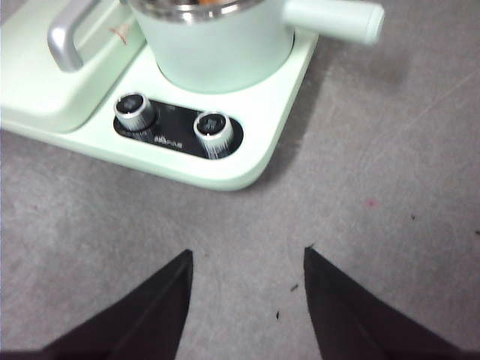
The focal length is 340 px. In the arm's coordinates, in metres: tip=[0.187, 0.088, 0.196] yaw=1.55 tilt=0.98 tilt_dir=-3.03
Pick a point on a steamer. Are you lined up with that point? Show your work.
Steamer: at (214, 49)
Spot straight below the gripper: (289, 342)
Offset right in the image ≈ -0.040 m
Offset up in the image ≈ 0.213 m
Image right, in the arm's axes = (cos(yaw), sin(yaw)) = (cos(1.55), sin(1.55)) = (0.021, 1.000)
Image up, in the arm's axes = (-sin(yaw), cos(yaw)) = (-1.000, 0.021)
Move = offset right * image right + offset up * image up = -0.040 * (0.021, 1.000) + 0.213 * (-1.000, 0.021) = (-0.214, -0.036) m
Target = tip + move = (0.187, 0.088) + (-0.214, -0.036) = (-0.027, 0.052) m
Distance to move = sqrt((-0.214)^2 + (-0.036)^2) = 0.217 m
Lined up (within 0.02 m)? 0.217 >= 0.02, so no
